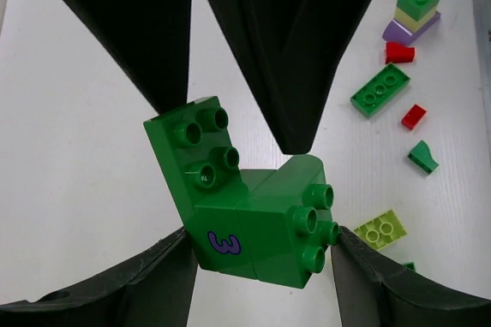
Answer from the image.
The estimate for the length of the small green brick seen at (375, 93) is 0.068 meters.
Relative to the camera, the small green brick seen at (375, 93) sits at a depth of 0.384 meters.
